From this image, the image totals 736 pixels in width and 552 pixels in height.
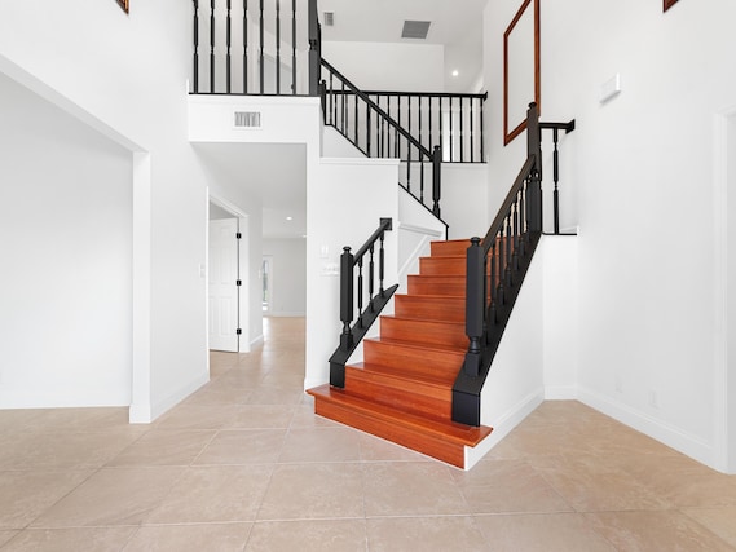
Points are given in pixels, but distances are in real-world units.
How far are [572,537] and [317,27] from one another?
458 cm

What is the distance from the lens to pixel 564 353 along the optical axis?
3429 mm

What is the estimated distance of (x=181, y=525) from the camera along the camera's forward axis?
172 cm

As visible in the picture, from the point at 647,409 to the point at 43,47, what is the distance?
437 centimetres

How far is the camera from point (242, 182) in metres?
5.39

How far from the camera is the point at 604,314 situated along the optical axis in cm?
311

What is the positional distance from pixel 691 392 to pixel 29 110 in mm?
5599

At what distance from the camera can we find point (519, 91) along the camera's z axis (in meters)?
4.78

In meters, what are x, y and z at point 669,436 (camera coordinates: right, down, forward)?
(2.01, 1.07, 2.47)

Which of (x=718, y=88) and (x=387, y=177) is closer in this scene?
(x=718, y=88)

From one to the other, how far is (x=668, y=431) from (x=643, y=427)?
8.2 inches

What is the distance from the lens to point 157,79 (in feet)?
10.3

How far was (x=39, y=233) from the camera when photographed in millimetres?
3362

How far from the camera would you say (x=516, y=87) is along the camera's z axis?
4.84 metres

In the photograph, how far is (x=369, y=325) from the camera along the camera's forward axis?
350 centimetres

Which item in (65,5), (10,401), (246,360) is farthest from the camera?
(246,360)

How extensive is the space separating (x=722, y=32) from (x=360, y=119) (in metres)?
4.95

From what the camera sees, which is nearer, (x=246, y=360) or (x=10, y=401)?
(x=10, y=401)

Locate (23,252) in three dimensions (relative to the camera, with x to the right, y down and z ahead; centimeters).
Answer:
(-314, -21, 335)

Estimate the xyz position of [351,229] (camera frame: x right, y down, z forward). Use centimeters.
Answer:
(-17, -48, 379)

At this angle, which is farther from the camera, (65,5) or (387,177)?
(387,177)

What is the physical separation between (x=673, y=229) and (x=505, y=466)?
191cm

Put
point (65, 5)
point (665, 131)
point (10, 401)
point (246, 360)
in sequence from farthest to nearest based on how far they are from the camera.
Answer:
point (246, 360), point (10, 401), point (665, 131), point (65, 5)
